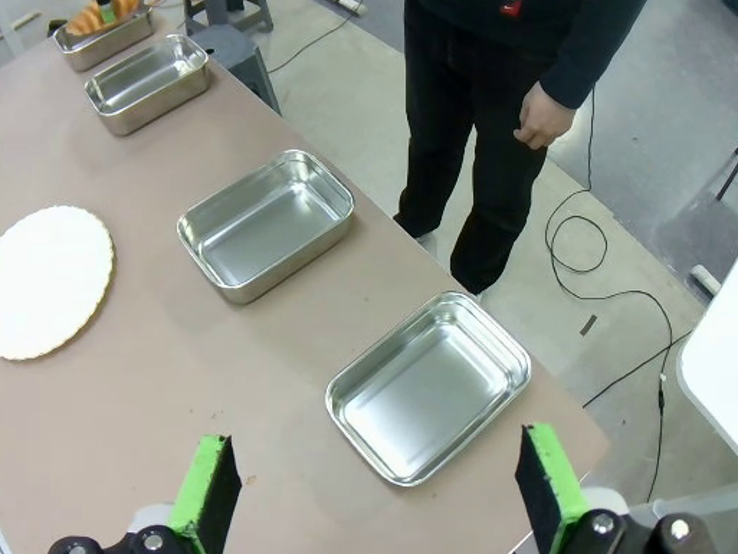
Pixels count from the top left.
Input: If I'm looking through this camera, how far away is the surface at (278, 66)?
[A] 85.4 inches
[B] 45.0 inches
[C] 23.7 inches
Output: A
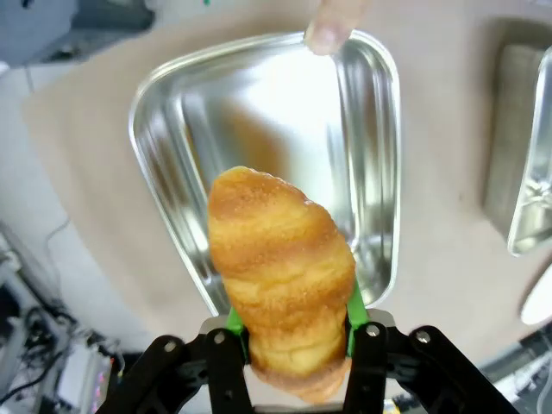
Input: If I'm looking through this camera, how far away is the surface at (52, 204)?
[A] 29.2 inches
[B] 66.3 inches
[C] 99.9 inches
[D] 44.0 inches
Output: D
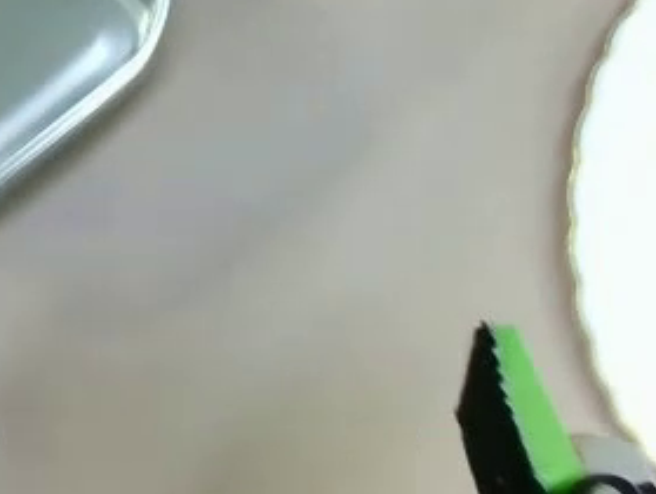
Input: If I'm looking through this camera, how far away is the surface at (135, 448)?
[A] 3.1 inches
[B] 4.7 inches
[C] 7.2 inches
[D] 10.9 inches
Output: D
